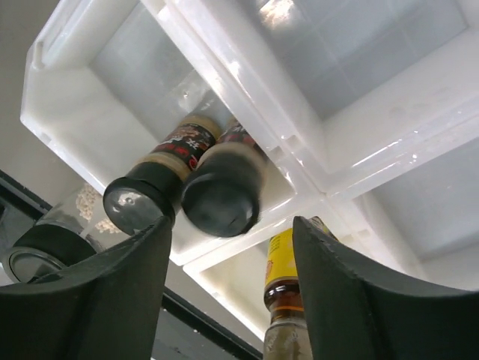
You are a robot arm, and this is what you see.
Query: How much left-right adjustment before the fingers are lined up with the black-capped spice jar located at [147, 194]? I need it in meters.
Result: Left by 0.043 m.
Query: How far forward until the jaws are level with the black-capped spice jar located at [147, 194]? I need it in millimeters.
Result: 10 mm.
